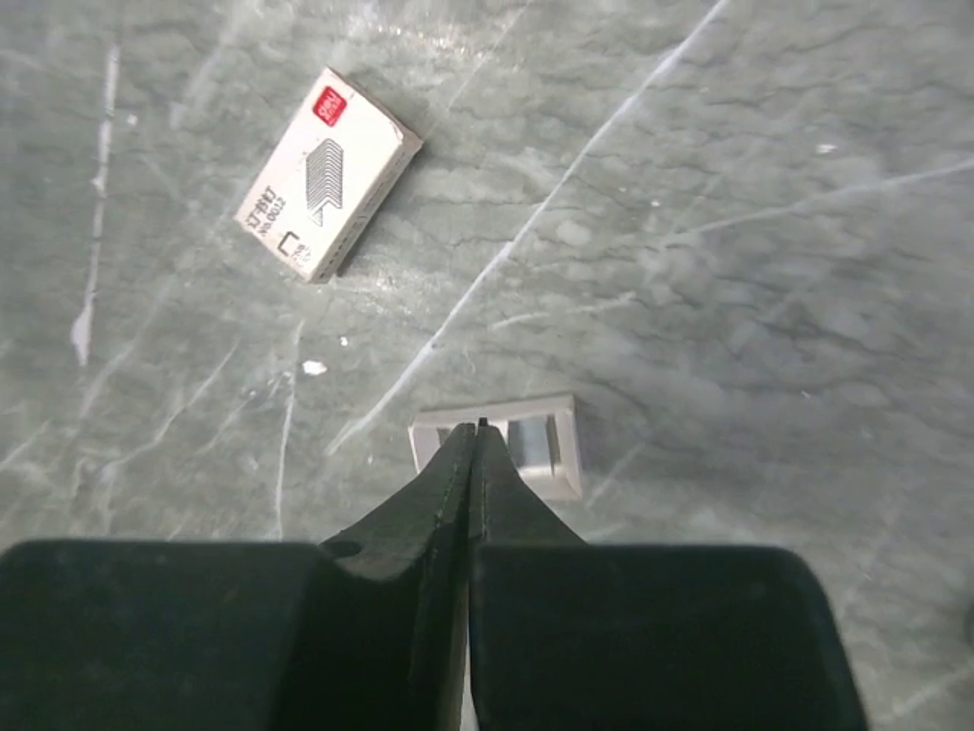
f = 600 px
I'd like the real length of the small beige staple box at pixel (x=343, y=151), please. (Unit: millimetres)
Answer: 52 millimetres
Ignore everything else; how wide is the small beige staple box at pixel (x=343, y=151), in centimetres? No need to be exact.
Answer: 3 centimetres
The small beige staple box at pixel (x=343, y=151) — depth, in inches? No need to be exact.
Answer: 7 inches
